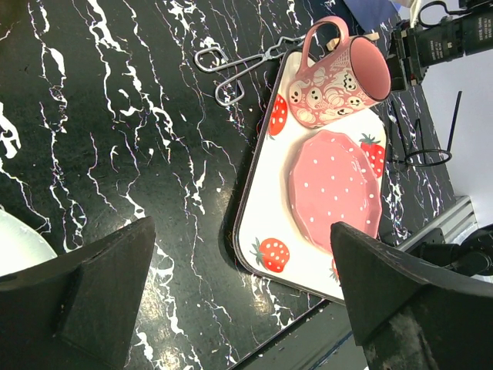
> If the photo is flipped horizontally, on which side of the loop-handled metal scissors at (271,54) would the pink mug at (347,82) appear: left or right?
Left.
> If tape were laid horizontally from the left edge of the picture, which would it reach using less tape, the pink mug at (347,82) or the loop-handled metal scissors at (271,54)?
The loop-handled metal scissors.
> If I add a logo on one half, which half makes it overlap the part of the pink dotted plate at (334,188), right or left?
Right.
